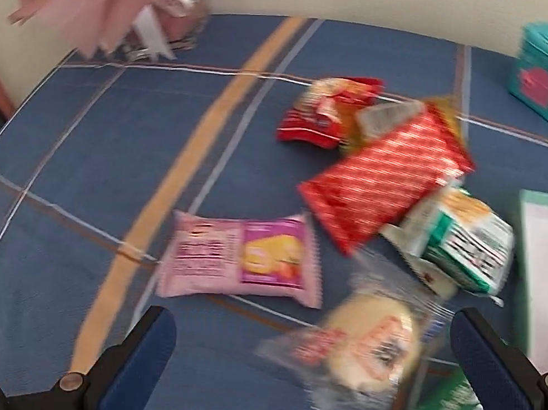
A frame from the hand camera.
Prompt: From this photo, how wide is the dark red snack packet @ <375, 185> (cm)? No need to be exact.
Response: It's about 5 cm across.

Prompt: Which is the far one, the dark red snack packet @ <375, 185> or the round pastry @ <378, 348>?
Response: The dark red snack packet, it's more distant.

